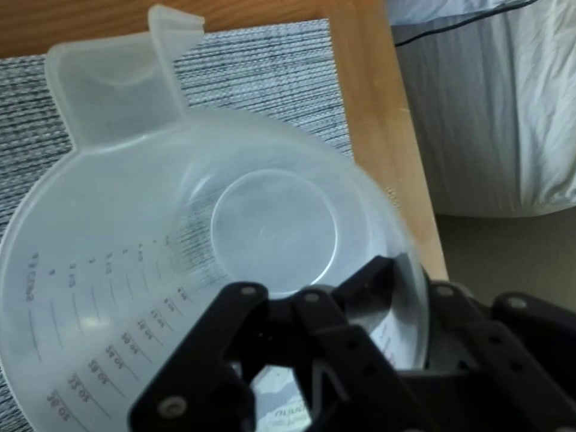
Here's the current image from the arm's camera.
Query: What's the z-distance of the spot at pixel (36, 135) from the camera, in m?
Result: 0.204 meters
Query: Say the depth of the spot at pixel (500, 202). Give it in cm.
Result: 61.6 centimeters
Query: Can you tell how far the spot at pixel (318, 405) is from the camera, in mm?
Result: 102 millimeters
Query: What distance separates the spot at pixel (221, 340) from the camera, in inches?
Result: 4.1 inches
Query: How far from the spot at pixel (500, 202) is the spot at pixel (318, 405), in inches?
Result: 23.5 inches
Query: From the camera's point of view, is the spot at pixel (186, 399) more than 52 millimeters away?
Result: yes
